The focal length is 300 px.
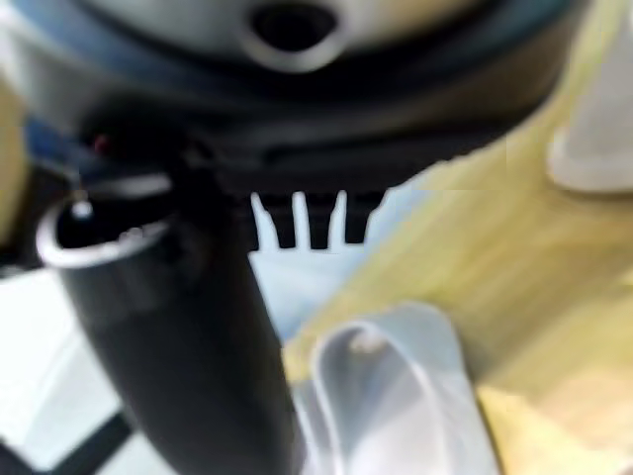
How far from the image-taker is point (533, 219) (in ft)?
0.755

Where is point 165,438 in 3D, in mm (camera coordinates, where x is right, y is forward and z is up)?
(-35, 69, -44)

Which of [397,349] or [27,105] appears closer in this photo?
[27,105]

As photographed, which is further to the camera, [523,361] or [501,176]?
[501,176]

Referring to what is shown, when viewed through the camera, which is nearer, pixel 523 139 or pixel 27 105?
pixel 27 105

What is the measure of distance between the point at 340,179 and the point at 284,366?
6.0cm

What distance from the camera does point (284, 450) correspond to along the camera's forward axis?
9.2 cm

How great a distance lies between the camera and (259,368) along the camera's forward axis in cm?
7.6

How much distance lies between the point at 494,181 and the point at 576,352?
15.0 centimetres

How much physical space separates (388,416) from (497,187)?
201mm

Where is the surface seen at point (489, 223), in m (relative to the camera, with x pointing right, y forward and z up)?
(0.147, 0.254, 0.019)

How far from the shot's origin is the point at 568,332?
16.5 centimetres

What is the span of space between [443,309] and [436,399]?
0.106 m

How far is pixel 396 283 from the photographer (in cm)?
29.9

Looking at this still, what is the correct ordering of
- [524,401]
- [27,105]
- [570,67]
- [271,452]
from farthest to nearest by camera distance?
[570,67] → [524,401] → [271,452] → [27,105]

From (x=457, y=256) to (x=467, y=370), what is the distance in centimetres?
10.4

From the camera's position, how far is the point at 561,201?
21.8 centimetres

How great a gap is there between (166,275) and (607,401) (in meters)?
0.180

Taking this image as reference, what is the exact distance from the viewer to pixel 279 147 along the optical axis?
5.4cm

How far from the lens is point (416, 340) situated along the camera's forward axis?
18.2 cm

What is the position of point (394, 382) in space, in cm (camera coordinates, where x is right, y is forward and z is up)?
(4.9, 18.8, -8.6)

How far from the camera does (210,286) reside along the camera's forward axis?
0.199ft

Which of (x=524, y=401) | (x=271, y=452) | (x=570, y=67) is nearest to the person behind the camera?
(x=271, y=452)
